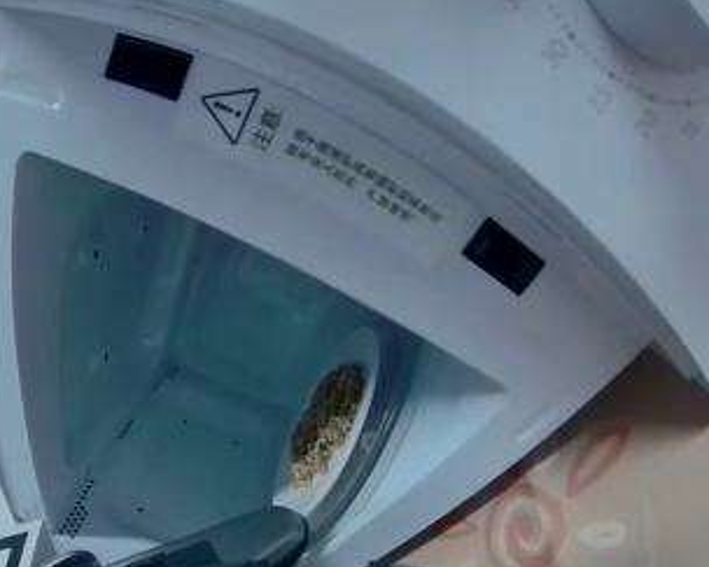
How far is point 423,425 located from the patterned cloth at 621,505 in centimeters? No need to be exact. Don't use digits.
Eight centimetres.
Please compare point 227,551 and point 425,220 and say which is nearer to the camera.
Point 425,220.
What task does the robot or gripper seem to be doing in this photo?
It seems to be putting food into a microwave or taking it out.
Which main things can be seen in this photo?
Microwave, plate of food, warning label, patterned surface, gripper
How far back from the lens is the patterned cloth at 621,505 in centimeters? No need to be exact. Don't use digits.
Nine centimetres.
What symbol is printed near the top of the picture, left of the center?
A triangle with an exclamation mark
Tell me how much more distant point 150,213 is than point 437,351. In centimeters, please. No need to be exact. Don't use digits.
Eight centimetres.
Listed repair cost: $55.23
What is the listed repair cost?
The listed repair cost is $55.23.
